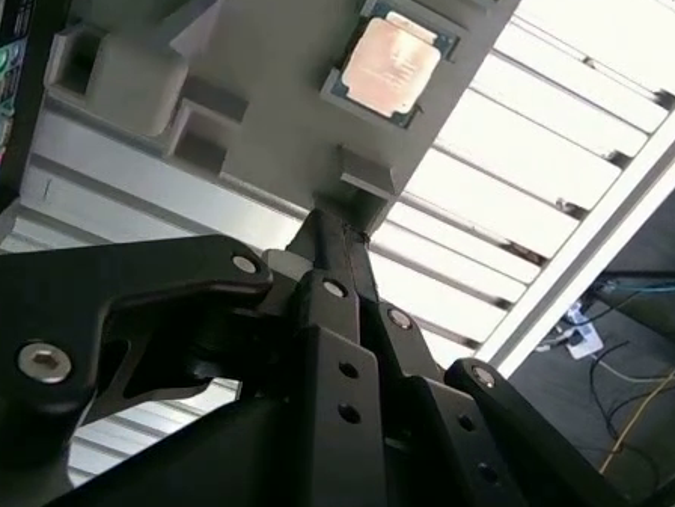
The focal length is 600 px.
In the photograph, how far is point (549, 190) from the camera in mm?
386

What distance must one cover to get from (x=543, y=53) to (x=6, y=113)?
301 mm

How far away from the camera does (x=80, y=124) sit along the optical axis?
1.159 ft

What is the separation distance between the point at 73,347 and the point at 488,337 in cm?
40.1

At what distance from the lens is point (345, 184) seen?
372mm

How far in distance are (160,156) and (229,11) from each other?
9.8cm

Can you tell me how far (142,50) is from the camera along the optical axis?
0.198m

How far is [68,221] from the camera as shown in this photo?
385 millimetres

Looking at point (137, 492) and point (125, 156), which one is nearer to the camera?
point (137, 492)

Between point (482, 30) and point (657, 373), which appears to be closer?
point (482, 30)

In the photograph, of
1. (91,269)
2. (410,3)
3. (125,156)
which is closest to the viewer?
(91,269)

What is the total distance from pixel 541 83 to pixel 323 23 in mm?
130

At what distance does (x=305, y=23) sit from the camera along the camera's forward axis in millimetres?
325

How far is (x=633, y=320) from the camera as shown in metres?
1.438

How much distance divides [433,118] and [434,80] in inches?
0.87

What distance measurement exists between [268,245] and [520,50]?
191mm

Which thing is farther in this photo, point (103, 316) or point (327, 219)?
point (327, 219)

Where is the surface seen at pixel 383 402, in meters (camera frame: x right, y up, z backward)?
(0.008, -0.027, -0.109)

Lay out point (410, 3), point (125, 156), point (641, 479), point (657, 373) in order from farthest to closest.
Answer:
point (641, 479), point (657, 373), point (125, 156), point (410, 3)

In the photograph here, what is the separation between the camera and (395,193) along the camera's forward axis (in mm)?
358

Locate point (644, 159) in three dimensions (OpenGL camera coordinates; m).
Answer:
(0.185, 0.057, -0.377)

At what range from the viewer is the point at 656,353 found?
4.931 feet

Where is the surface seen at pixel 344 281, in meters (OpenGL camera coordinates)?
(0.001, -0.006, -0.128)
